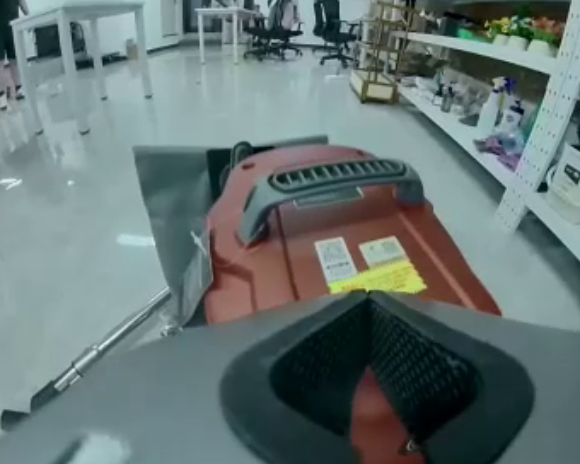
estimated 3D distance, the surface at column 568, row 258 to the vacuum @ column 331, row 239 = 1002 mm
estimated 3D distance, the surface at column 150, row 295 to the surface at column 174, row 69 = 3372 mm
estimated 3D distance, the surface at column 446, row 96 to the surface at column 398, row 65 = 820 mm
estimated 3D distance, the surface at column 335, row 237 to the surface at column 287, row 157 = 102 mm
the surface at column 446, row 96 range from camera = 1112 mm
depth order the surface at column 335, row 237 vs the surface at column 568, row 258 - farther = the surface at column 568, row 258
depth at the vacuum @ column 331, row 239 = 184 mm
